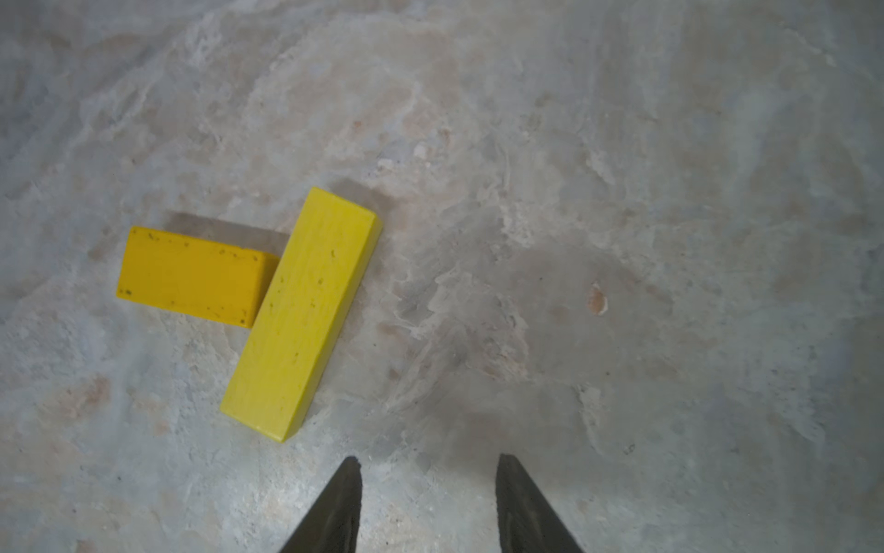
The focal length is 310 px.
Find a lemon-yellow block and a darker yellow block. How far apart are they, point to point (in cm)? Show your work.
Lemon-yellow block: at (302, 311), depth ≈ 12.1 cm
Darker yellow block: at (191, 278), depth ≈ 12.6 cm
Offset in the image plane ≈ 4.8 cm
Depth offset = 12.6 - 12.1 = 0.5 cm
Total distance = √(offset in the image plane² + depth offset²) = √(4.8² + 0.5²) = 4.8 cm
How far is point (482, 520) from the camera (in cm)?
12.3
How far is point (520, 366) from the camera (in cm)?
12.6
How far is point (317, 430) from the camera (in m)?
0.13
